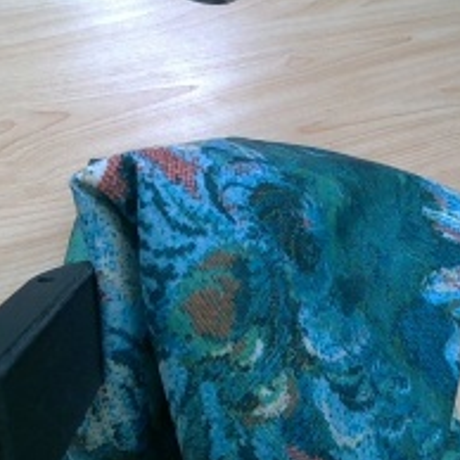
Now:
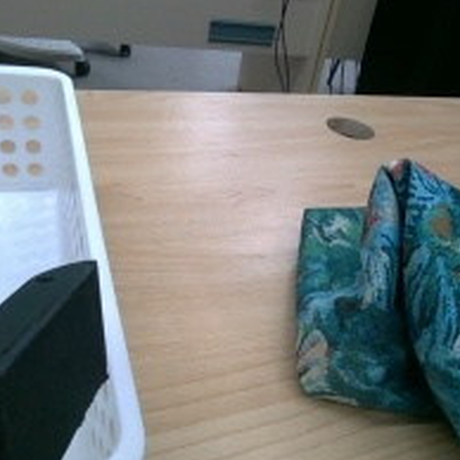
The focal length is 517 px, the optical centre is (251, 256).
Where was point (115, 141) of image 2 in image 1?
out of view
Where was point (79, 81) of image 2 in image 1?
out of view
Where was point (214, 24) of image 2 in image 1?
out of view
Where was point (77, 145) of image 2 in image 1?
out of view
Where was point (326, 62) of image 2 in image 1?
out of view
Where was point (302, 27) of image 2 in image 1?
out of view
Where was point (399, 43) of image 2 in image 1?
out of view
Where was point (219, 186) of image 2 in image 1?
out of view
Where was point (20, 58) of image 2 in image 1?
out of view
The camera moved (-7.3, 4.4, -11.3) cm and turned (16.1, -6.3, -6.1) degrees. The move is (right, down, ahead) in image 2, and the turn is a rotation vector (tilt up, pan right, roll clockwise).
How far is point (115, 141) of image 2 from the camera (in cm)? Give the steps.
Same point in image 1: out of view, so can't triangulate
Depth ≈ 40.1 cm
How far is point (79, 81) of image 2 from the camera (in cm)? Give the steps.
Same point in image 1: out of view, so can't triangulate
Depth ≈ 192.0 cm
